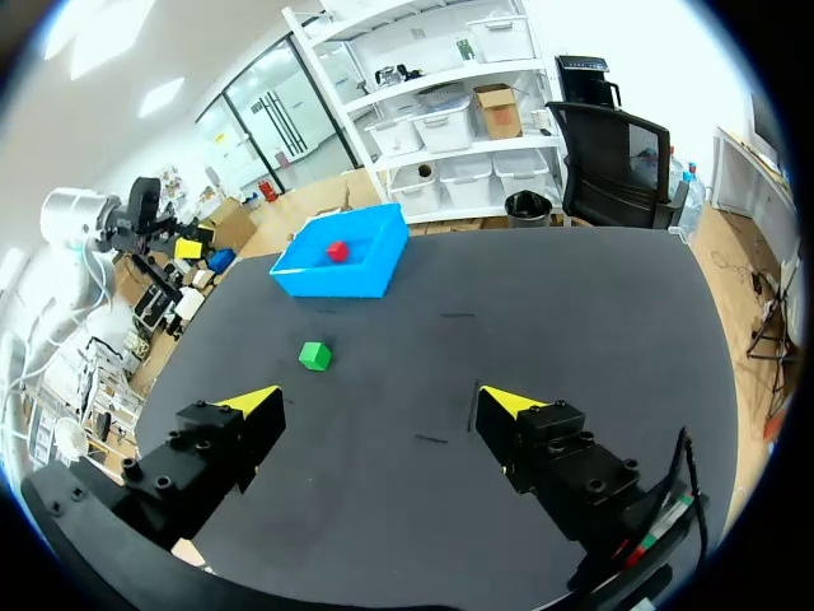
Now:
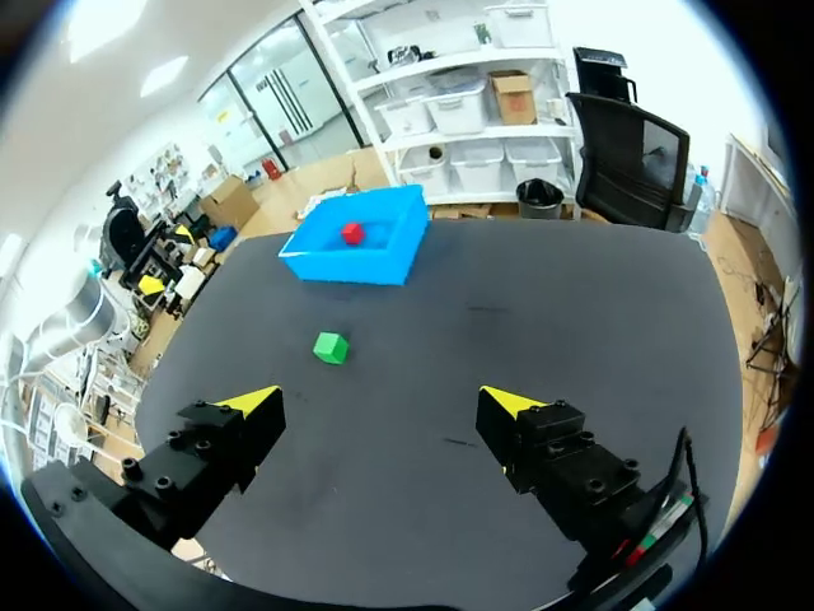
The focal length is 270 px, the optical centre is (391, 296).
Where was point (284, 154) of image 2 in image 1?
[280, 176]
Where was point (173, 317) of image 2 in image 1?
[173, 338]
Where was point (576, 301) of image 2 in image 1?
[548, 302]
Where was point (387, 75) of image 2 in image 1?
[376, 96]
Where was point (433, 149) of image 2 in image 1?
[422, 167]
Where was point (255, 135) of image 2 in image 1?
[251, 157]
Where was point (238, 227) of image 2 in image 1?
[236, 249]
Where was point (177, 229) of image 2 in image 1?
[176, 250]
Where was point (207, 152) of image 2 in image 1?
[205, 174]
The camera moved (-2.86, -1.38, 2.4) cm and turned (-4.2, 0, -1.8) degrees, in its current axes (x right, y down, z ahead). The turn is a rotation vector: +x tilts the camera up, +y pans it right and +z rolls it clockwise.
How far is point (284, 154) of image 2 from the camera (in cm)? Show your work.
In image 1: (280, 176)
Lens distortion: too large to triangulate
Estimated depth ≈ 362.0 cm
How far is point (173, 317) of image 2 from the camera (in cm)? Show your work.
In image 1: (173, 338)
Lens distortion: too large to triangulate
Estimated depth ≈ 231.7 cm
